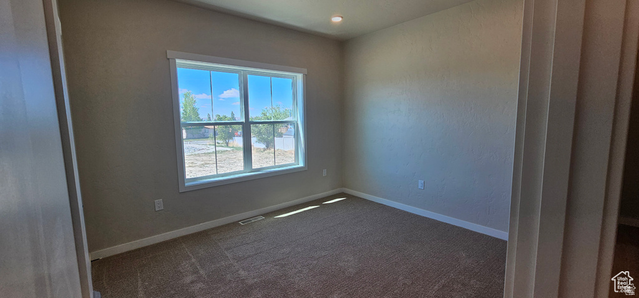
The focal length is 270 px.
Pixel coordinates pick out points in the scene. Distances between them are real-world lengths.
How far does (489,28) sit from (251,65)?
8.54 ft

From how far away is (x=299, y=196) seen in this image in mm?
3992

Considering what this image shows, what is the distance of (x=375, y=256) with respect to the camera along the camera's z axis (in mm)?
2451

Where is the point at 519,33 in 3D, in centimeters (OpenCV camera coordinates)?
(185, -106, 250)

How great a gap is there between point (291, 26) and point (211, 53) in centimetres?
110

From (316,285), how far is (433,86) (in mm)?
2525

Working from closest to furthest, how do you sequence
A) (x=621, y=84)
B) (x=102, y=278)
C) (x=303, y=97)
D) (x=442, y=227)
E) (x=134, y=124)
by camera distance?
(x=621, y=84) < (x=102, y=278) < (x=134, y=124) < (x=442, y=227) < (x=303, y=97)

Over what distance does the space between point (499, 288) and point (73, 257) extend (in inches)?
95.1

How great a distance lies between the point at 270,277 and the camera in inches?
85.2

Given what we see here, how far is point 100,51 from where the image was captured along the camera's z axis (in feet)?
7.79

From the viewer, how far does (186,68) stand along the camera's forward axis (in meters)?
2.94

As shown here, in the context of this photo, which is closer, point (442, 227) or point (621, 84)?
point (621, 84)

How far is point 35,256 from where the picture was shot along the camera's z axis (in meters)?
0.41

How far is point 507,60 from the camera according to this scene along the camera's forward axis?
261 cm

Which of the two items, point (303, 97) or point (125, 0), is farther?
point (303, 97)

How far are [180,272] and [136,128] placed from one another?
141cm

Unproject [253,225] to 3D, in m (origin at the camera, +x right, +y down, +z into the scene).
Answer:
(-0.78, 0.90, 3.18)

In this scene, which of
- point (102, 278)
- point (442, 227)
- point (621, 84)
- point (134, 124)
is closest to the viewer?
point (621, 84)

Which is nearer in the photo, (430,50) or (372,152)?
(430,50)

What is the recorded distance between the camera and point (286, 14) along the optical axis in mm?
3049

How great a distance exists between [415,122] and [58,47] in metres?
3.29

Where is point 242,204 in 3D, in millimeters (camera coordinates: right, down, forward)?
(-968, 701, 3402)

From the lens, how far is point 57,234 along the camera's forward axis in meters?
0.57
